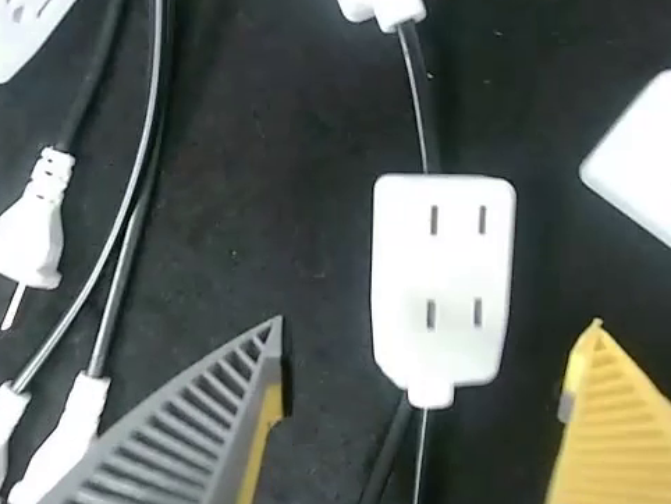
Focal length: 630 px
Which of these two is further from the camera: the outlet socket at pixel <444, 259>, the plug at pixel <21, 242>?
Options: the outlet socket | the plug
the plug
Work out how far the bench at pixel <241, 160> is from the outlet socket at pixel <444, 259>.
Options: 1.4 in | 2.7 in | 5.1 in | 0.7 in
2.7 in
Tell me the distance from the viewpoint to the point at <535, 75>.
Options: 3.4 in | 6.4 in | 1.0 in | 1.8 in
6.4 in
Is the point at <641, 49> at less than 11 in from the camera?
Options: No | Yes
Yes
